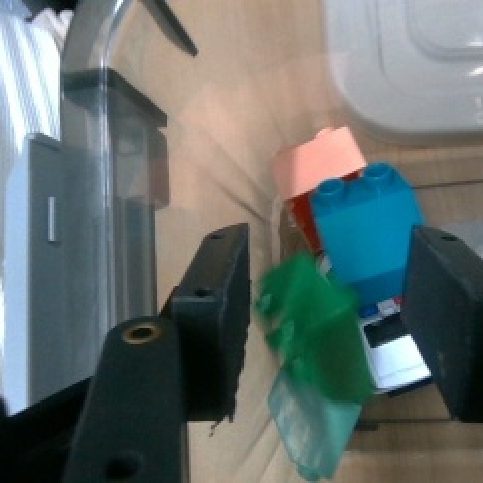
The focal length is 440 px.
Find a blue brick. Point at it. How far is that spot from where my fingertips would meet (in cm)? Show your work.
Where the fingertips would meet: pixel (319, 266), depth ~ 11.2 cm
Blue brick: pixel (367, 216), depth ~ 14.3 cm
Ahead = object depth - fingertip depth = 14.3 - 11.2 = 3.1 cm
Right of the fingertips ~ 1.8 cm
Down from the fingertips ~ -1.5 cm
Distance = sqrt(ahead**2 + right**2 + down**2) = sqrt(3.1**2 + 1.8**2 + (-1.5)**2) = 3.9 cm
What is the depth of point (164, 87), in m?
0.096
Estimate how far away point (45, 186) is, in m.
0.096
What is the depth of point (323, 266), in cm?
14.8
